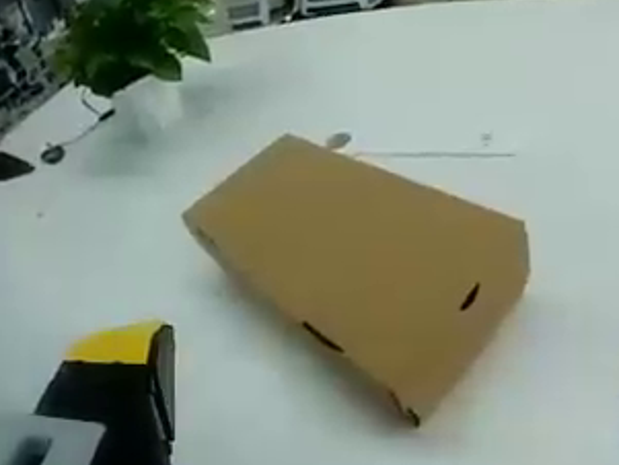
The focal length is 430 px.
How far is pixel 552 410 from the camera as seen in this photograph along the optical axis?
0.886ft

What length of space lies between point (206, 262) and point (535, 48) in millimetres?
638

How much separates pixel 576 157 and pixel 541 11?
0.522 meters

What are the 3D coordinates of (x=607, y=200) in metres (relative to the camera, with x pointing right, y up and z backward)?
(0.305, 0.021, -0.373)

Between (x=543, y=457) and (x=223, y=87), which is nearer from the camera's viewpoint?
(x=543, y=457)

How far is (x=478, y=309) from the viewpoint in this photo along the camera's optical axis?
0.919 feet

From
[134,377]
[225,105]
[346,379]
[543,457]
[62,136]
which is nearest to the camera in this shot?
[134,377]

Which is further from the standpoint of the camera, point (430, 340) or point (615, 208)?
point (615, 208)

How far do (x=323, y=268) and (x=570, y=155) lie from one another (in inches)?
12.97

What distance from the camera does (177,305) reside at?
48.8cm

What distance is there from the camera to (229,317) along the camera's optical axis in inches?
17.75

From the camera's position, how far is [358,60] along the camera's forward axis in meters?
0.806

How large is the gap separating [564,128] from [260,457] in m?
0.505

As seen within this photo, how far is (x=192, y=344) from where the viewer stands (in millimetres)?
440

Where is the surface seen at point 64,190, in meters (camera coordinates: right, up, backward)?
(-0.534, 0.062, -0.834)

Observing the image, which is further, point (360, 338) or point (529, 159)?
point (529, 159)

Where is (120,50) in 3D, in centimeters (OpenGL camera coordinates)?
(-35.9, 30.8, -69.2)

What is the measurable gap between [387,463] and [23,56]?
6394 mm

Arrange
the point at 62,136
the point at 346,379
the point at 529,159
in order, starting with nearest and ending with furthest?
1. the point at 346,379
2. the point at 529,159
3. the point at 62,136

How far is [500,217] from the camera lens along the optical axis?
300 millimetres

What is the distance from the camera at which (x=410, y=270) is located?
29.8cm

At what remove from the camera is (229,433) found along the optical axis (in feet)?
1.164

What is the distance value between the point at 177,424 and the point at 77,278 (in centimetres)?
32.7
